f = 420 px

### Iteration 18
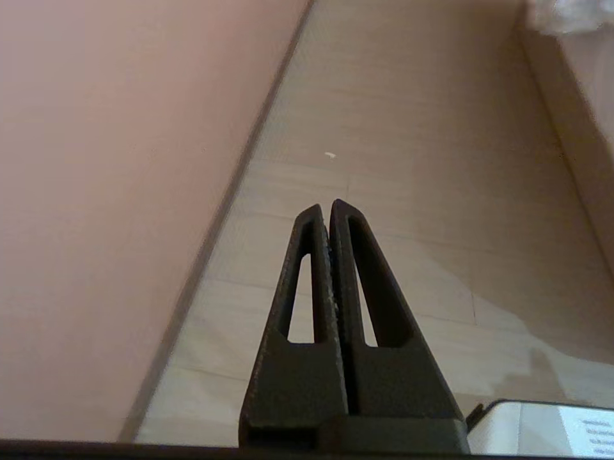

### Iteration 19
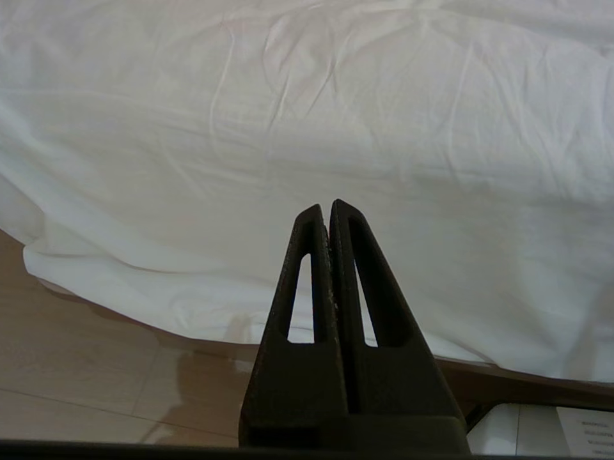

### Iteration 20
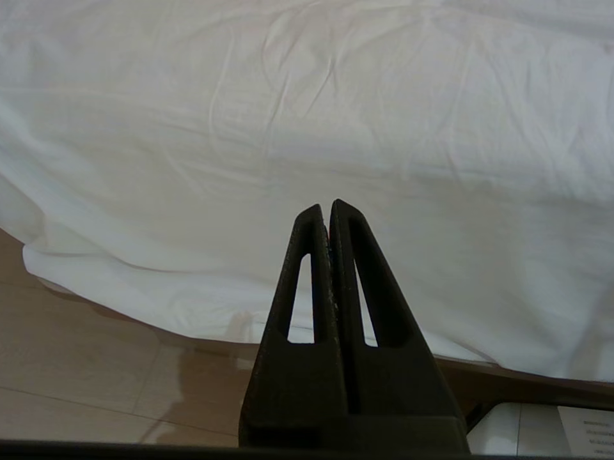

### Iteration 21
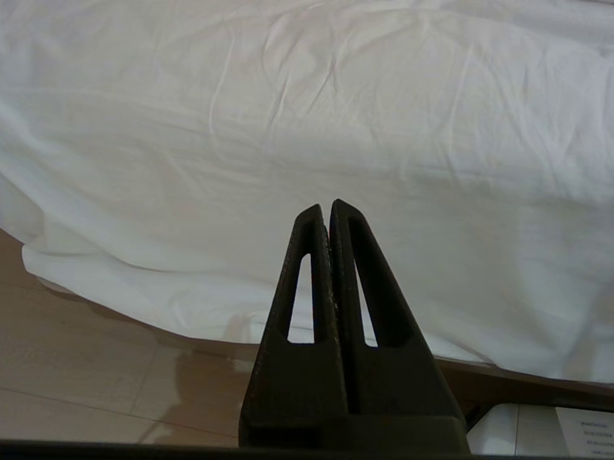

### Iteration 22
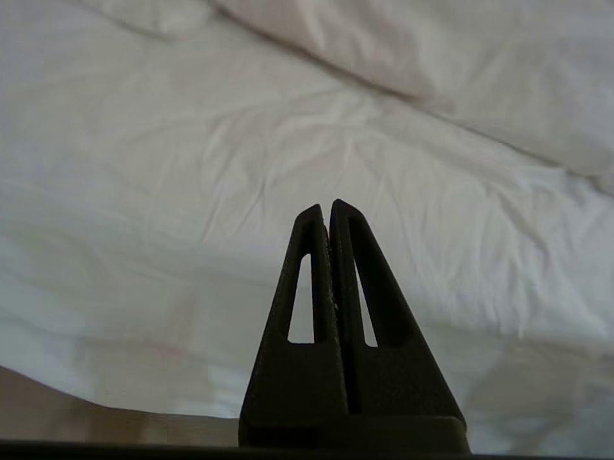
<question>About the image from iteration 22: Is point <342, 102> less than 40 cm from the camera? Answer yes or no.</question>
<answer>No.</answer>
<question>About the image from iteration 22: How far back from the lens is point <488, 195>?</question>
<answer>43.3 cm.</answer>
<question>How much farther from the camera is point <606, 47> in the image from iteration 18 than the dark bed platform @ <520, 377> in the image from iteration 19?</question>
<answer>34.9 cm.</answer>
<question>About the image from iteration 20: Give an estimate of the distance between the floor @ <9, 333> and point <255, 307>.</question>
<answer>60.8 cm.</answer>
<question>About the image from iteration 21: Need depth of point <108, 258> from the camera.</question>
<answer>47.7 cm.</answer>
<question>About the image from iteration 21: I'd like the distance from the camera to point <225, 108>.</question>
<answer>33.5 cm.</answer>
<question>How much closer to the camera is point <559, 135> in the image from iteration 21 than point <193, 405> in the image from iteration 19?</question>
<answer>38.8 cm.</answer>
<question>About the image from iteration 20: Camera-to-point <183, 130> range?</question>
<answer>34.0 cm.</answer>
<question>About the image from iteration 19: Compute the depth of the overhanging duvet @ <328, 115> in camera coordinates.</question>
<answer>32.9 cm.</answer>
